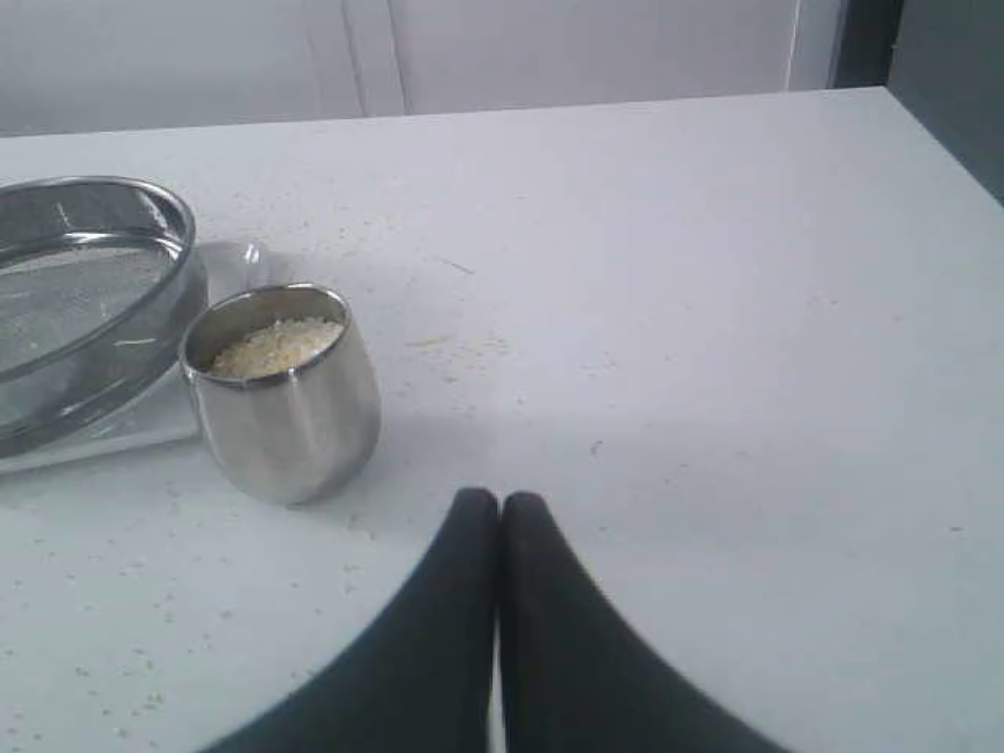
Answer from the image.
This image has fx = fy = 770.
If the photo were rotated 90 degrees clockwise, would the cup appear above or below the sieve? below
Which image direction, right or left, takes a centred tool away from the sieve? right
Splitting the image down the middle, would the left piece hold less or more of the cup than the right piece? more
